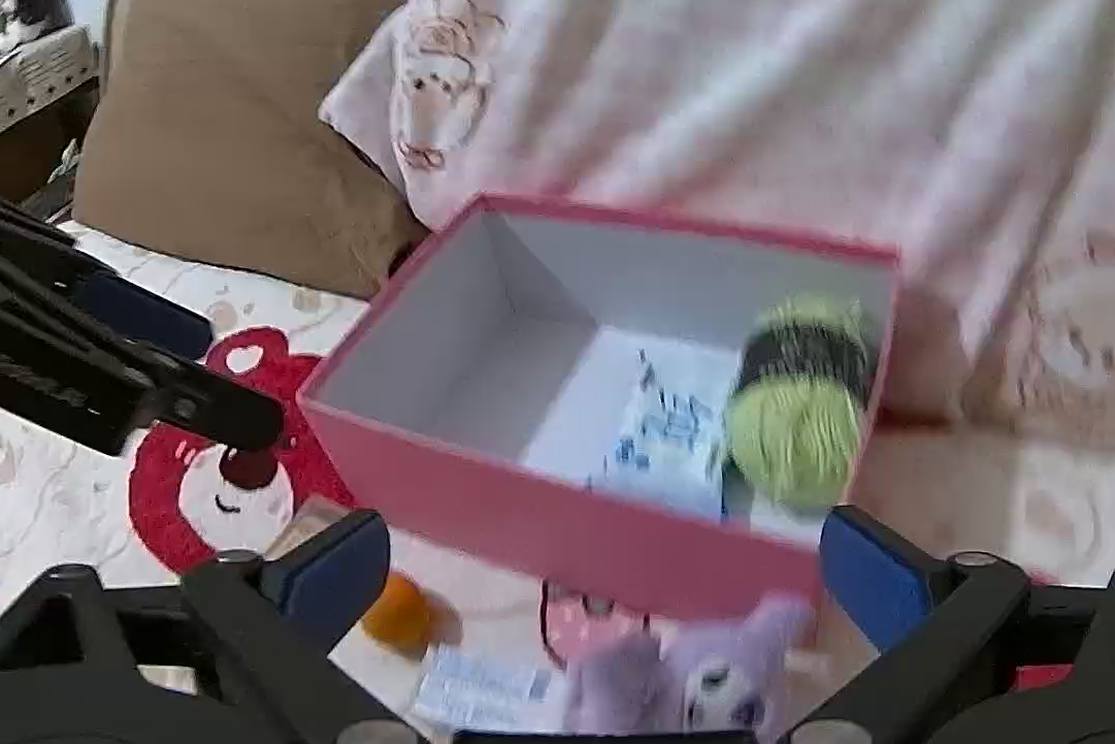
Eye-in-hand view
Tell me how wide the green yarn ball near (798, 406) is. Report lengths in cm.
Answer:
7.2 centimeters
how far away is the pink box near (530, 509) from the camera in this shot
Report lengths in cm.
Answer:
35.5 centimeters
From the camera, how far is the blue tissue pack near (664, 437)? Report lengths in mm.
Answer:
453 millimeters
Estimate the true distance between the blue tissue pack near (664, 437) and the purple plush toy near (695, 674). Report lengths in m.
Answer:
0.165 meters
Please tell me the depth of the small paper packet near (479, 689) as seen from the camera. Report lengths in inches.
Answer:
13.8 inches
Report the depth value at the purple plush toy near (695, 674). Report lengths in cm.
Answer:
31.5 centimeters
